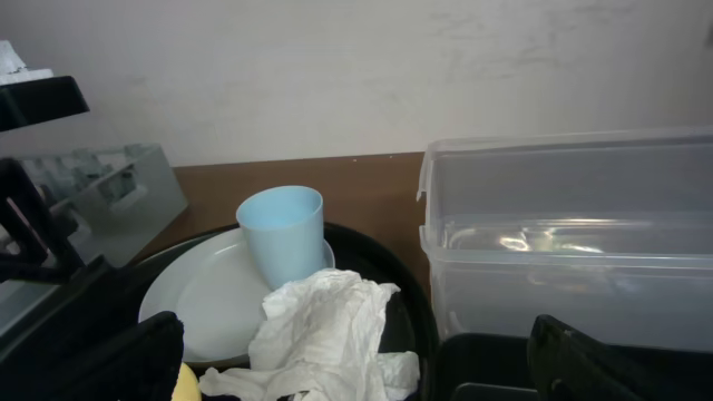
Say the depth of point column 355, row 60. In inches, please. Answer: Depth: 22.1 inches.
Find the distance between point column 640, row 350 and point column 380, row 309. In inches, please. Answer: roughly 6.2 inches
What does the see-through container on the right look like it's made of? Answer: Clear plastic
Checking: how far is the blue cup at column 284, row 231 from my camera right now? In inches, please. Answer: Somewhere near 11.4 inches.
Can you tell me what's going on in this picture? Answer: A light blue cup, a pale plate and a crumpled white tissue or cloth sit on a round black tray, with a clear container to the right, a grey bin to the left and a plain wall behind.
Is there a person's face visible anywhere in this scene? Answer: No, there is no face in view.
